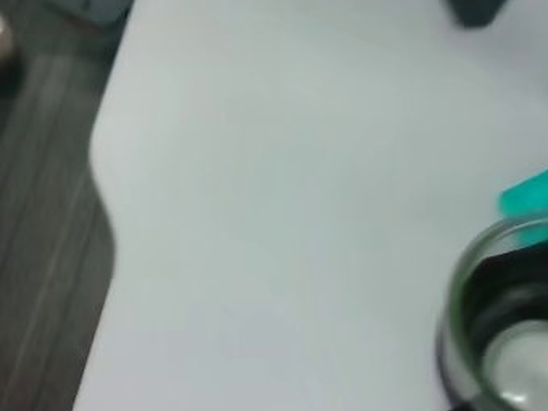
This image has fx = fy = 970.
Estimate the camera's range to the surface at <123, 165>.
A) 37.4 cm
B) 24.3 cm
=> A)
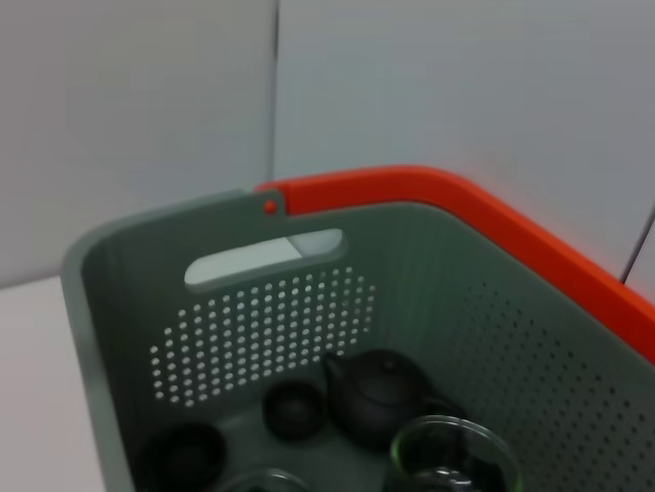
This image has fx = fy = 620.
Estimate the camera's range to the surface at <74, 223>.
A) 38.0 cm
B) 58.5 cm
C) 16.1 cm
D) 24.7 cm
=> B)
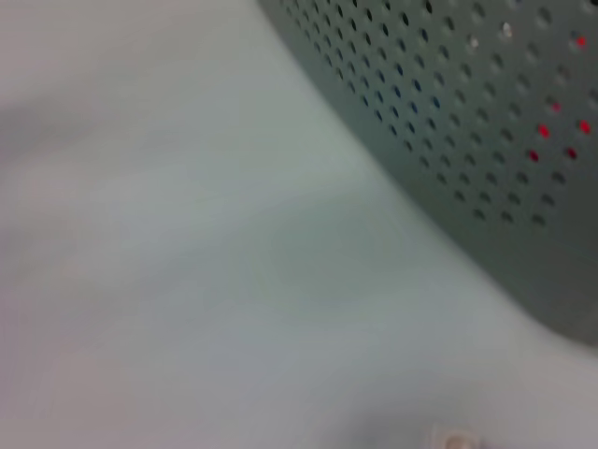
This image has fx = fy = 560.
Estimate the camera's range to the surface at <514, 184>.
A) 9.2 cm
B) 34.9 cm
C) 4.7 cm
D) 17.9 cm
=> D)
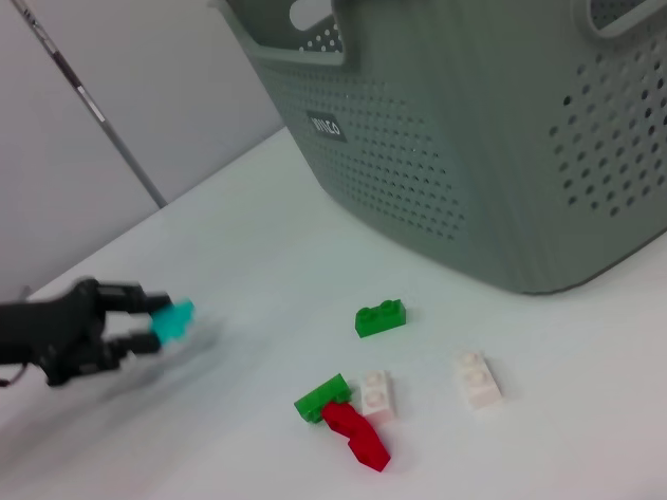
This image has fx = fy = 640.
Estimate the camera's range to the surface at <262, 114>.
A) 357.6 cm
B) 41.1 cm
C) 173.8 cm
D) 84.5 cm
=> D)
